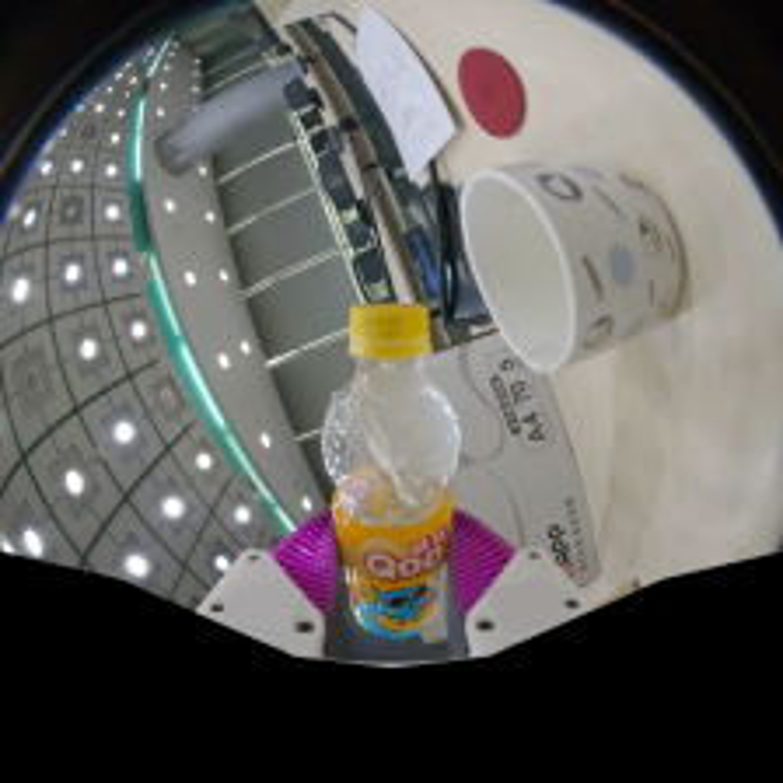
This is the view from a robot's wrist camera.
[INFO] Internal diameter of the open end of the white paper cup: 9.0 cm
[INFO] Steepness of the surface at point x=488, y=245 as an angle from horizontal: 73°
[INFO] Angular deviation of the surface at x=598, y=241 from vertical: 1°
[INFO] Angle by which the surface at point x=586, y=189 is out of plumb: 2°
